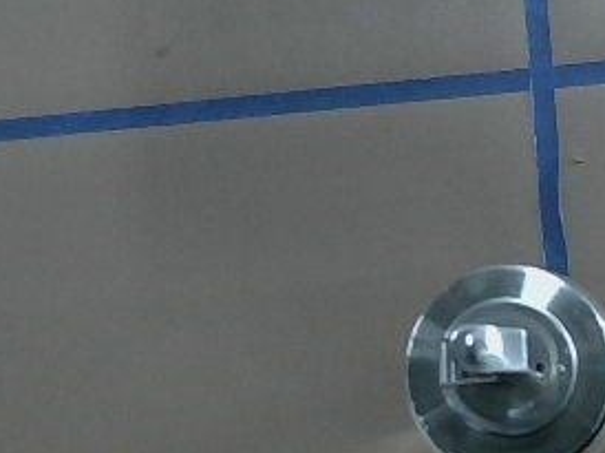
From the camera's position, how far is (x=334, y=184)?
439mm

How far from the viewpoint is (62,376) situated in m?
0.453

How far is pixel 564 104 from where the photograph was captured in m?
0.421

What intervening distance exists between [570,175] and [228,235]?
14.8 cm

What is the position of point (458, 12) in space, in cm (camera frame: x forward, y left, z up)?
(44.0, -6.7, 9.3)

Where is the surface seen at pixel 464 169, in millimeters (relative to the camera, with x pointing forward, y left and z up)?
(426, -68, 24)

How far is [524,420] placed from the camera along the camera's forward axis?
0.237 metres

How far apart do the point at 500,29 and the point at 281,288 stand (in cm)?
14.5

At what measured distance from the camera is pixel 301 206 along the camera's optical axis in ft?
1.445

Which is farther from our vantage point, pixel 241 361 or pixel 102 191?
pixel 102 191

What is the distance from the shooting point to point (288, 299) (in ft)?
1.425

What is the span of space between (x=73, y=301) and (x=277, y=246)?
92 millimetres

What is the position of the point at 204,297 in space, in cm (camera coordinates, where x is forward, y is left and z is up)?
(44.4, 4.1, -3.0)

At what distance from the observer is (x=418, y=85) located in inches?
17.24

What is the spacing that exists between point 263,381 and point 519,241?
12.1 centimetres

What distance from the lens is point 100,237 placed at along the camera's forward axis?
1.509 ft

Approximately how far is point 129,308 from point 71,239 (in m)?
0.041

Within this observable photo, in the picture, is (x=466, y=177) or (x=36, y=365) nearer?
(x=466, y=177)

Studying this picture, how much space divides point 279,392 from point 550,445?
0.660 ft

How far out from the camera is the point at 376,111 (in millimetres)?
440
